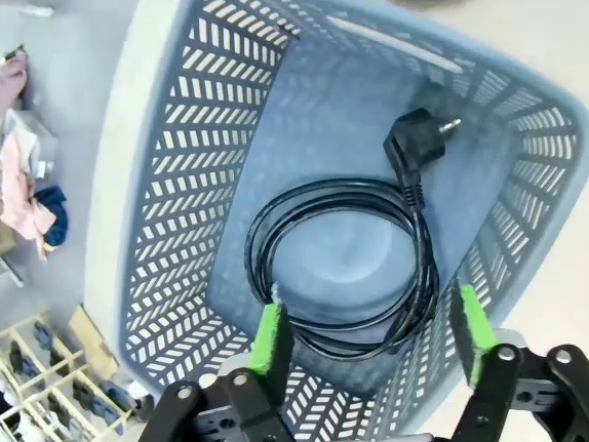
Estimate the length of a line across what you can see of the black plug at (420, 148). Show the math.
True size ≈ 3.8 cm
Edge pixels: (389, 132), (438, 158)
Size in pixels = √((438 − 389)² + (158 − 132)²) = 55 px
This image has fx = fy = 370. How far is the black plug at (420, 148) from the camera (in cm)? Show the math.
Depth = focal length × true size ÷ size in pixels = 370 × 3.8 ÷ 55 = 25.6 cm
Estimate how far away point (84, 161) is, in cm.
178.3
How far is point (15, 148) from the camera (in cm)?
161.4
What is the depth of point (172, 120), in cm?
21.8
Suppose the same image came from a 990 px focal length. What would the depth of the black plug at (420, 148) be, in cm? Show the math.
Depth = focal length × true size ÷ size in pixels = 990 × 3.8 ÷ 55 = 68.4 cm
